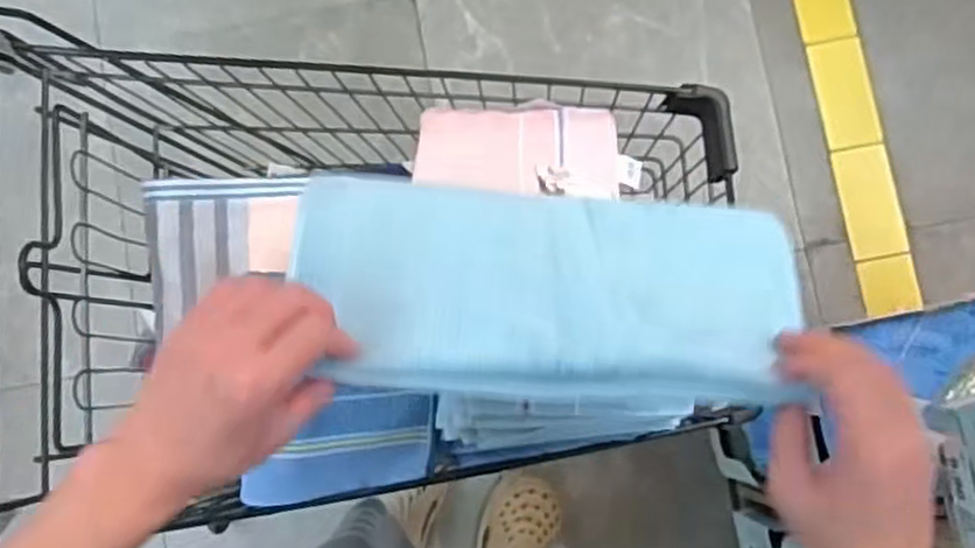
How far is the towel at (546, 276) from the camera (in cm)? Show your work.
Opposite edges: (287, 276), (805, 319)
True size: about 32.9 cm
Size in the image = sqrt((805 - 287)^2 + (319 - 276)^2) = 520 px
Focal length: about 820 px
Depth = focal length * true size / size in the image = 820 * 32.9 / 520 = 51.9 cm
